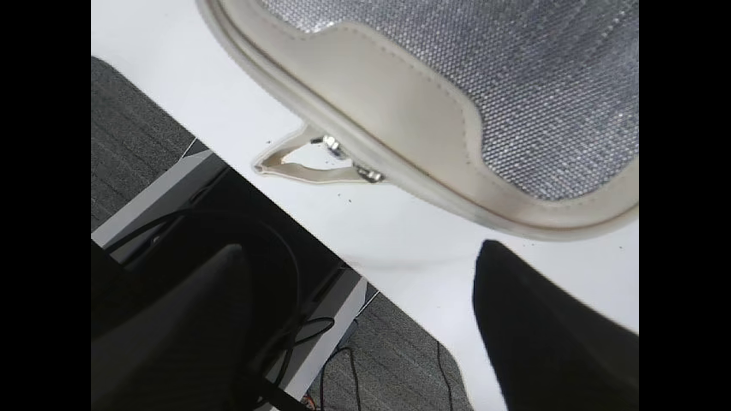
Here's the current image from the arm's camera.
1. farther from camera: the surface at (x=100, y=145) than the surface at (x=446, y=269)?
Yes
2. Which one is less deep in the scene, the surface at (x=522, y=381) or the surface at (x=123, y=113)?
The surface at (x=522, y=381)
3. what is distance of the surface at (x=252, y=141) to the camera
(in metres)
Roughly 0.28 meters
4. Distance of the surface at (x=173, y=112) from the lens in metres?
Roughly 0.28 meters
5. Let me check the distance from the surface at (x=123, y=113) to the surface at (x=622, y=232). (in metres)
Roughly 1.11 meters
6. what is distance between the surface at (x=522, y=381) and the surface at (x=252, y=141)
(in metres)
Roughly 0.23 meters
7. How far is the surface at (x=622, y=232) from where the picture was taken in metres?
Roughly 0.26 meters
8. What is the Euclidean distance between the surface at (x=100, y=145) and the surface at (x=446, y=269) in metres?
Roughly 1.08 meters
